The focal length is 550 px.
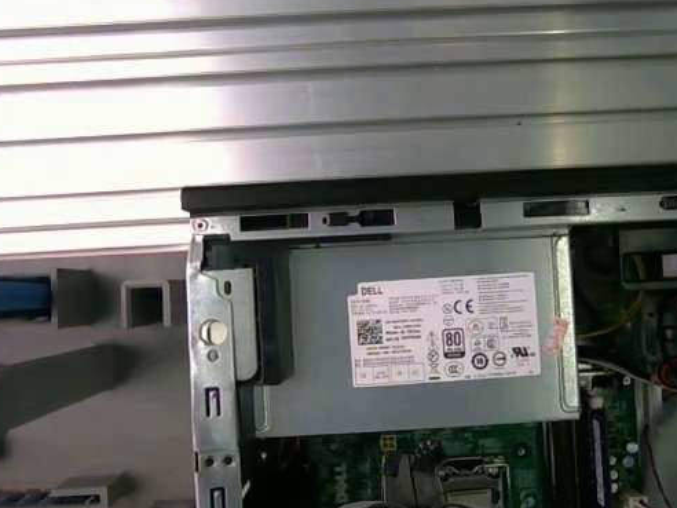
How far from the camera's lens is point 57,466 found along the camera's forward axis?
375 mm

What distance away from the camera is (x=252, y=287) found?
0.697 ft

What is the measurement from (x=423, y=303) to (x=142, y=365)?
0.777 feet

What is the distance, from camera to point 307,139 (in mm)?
386

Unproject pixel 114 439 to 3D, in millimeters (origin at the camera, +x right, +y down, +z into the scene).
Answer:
(-151, 126, 375)

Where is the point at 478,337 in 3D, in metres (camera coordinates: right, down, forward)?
(0.057, 0.034, 0.219)

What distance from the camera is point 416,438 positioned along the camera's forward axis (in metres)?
0.35

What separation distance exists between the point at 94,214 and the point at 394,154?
0.701ft

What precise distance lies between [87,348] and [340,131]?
0.22 meters

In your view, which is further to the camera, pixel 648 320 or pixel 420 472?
pixel 648 320

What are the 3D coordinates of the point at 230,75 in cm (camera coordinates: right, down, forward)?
(-7.6, -12.6, 39.1)

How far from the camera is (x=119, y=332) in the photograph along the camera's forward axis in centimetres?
38.0

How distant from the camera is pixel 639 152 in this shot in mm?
374

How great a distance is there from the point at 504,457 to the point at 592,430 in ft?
0.20

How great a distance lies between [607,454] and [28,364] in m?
0.33

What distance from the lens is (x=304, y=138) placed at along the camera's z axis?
38.6 cm

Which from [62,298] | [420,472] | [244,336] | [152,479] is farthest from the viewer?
[152,479]

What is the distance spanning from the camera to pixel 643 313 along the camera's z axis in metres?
0.35

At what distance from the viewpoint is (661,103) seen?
0.38 metres

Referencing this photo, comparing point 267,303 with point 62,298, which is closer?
point 267,303

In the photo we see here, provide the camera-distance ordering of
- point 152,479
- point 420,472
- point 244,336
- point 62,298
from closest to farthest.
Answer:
point 420,472
point 244,336
point 62,298
point 152,479

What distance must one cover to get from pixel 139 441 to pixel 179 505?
0.05m
